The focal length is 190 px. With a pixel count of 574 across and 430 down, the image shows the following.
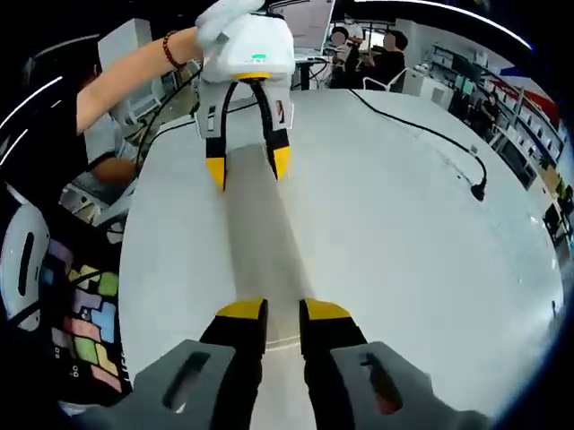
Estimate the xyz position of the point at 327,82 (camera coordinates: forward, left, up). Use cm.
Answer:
(169.7, -48.0, 147.7)

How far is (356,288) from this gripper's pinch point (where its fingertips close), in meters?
0.063

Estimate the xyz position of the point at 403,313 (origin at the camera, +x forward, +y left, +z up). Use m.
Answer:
(0.134, -0.112, -0.094)

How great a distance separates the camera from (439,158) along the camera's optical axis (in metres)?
0.281

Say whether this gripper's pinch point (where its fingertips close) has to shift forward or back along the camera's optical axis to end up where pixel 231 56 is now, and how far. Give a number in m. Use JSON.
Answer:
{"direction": "back", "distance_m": 0.039}

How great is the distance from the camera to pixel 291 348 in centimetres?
12.8

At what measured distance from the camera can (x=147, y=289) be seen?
0.516 ft

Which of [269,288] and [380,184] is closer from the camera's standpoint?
[269,288]

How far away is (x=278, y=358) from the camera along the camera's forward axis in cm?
12.3

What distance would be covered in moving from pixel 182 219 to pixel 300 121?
0.950ft

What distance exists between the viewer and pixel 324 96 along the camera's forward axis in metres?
0.463

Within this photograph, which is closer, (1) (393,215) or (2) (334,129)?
(1) (393,215)

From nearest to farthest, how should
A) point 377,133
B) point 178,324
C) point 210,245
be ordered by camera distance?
point 178,324, point 210,245, point 377,133

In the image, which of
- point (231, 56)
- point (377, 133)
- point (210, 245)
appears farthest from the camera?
point (377, 133)

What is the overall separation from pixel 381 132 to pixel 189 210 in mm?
380

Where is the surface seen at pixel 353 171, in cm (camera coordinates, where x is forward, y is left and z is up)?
(25.1, -9.8, 6.2)

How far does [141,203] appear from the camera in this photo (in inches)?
9.34

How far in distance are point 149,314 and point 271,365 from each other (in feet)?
0.442

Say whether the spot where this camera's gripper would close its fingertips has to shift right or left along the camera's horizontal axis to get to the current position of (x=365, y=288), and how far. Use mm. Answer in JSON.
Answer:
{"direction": "right", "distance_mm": 64}

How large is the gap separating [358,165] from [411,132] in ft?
0.778

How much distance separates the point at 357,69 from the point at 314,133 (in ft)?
6.974

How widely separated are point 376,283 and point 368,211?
0.087 m

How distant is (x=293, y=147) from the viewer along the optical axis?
0.955ft

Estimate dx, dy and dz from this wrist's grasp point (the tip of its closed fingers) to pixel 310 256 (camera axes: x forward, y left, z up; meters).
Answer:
(0.051, -0.014, 0.015)

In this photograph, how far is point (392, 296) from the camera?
0.146m

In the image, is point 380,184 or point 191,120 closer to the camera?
point 380,184

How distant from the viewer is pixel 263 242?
0.164 m
